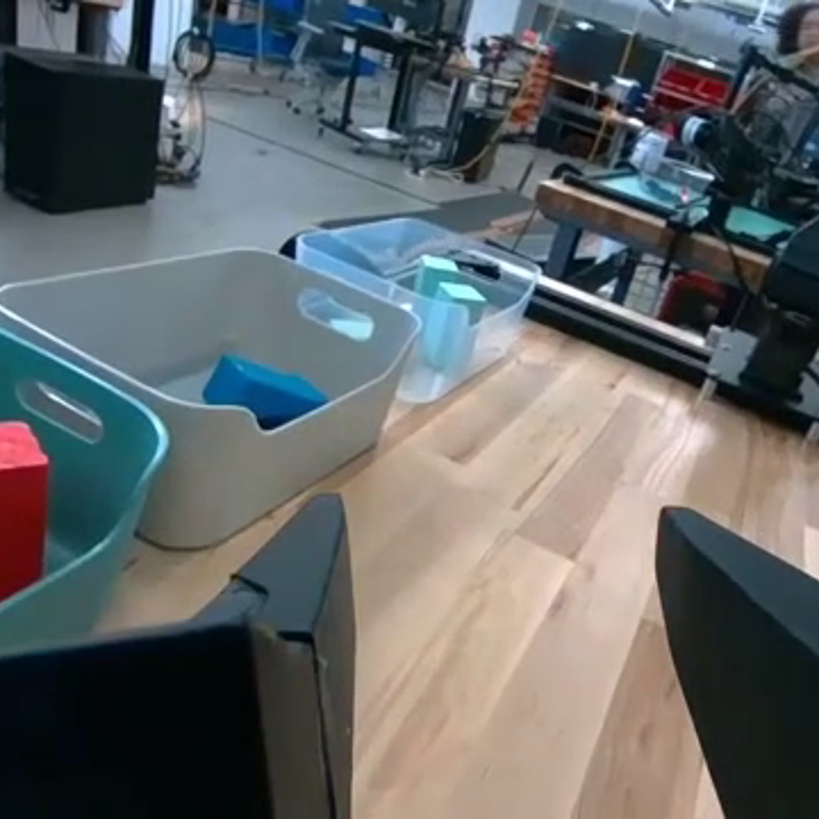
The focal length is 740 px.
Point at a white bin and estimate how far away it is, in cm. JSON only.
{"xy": [365, 246], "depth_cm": 58.3}
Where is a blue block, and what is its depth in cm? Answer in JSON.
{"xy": [249, 385], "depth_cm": 38.5}
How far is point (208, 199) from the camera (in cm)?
353.4
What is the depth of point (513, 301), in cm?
69.5
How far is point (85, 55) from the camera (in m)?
3.021
